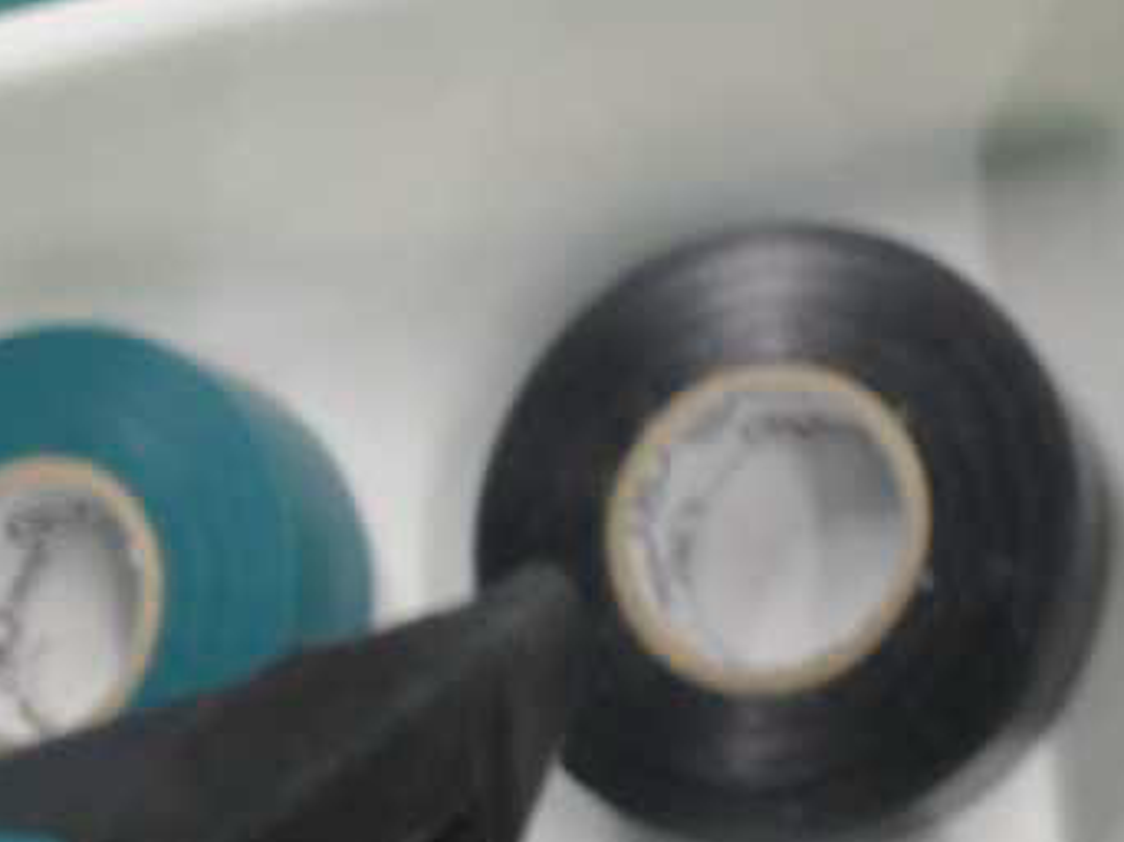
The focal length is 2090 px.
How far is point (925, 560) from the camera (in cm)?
21.7
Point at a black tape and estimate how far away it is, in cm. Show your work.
Pixel: (885, 744)
Opposite edges: (600, 627), (1062, 412)
Size in the image = √((1062 - 600)² + (627 - 412)²) = 510 px
True size ≈ 5.4 cm
Distance = focal length · true size / size in the image = 2090 · 5.4 / 510 = 22.1 cm
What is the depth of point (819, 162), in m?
0.249
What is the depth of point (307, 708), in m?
0.125
